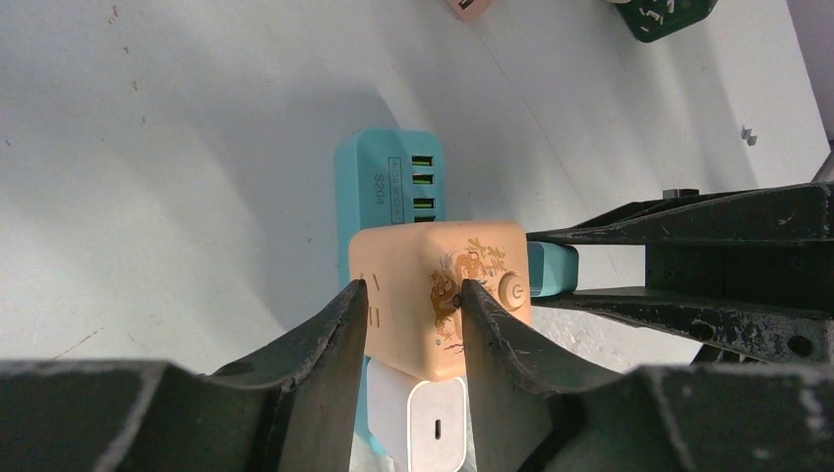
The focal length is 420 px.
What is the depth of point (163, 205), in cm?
18.6
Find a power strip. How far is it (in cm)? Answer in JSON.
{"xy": [389, 159], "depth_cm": 20.6}
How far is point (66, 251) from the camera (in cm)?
17.0
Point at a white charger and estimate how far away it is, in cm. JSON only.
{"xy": [415, 407], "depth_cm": 16.1}
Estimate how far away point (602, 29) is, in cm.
33.0
